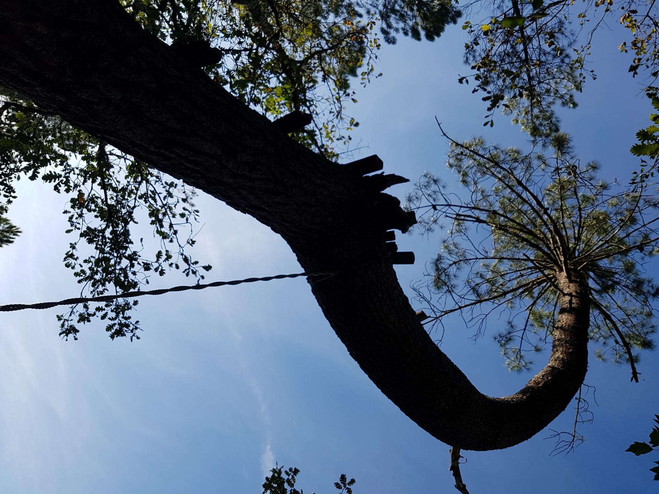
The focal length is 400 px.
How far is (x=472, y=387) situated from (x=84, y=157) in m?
5.22

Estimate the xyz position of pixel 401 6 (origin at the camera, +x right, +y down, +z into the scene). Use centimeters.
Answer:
(93, -314, 518)

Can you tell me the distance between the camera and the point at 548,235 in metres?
5.97

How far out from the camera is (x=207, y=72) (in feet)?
15.6

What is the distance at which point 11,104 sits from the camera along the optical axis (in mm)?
4756

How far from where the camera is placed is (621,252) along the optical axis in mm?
4795

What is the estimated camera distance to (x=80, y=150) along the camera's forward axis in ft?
16.8

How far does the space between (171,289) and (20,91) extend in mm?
1093

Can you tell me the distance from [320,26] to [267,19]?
0.79m

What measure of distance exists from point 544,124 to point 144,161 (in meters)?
5.01

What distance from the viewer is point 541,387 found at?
3225 mm

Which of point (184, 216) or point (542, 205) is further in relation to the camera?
point (184, 216)

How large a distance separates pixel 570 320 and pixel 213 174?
11.9 feet

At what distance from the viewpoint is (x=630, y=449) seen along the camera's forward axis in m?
1.42

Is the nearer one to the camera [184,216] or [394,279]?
[394,279]

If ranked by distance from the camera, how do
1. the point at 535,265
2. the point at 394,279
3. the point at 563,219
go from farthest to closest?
the point at 563,219
the point at 535,265
the point at 394,279

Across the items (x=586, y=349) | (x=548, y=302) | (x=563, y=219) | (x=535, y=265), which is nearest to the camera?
(x=586, y=349)

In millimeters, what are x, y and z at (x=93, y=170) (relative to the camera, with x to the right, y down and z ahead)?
(-3050, -995, 5147)

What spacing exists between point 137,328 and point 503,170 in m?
5.08

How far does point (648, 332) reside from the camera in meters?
5.94

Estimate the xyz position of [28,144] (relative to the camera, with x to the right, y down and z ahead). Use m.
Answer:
(-3.27, -1.11, 4.31)

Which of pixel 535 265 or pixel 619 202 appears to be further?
pixel 619 202

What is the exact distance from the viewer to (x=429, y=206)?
423 cm
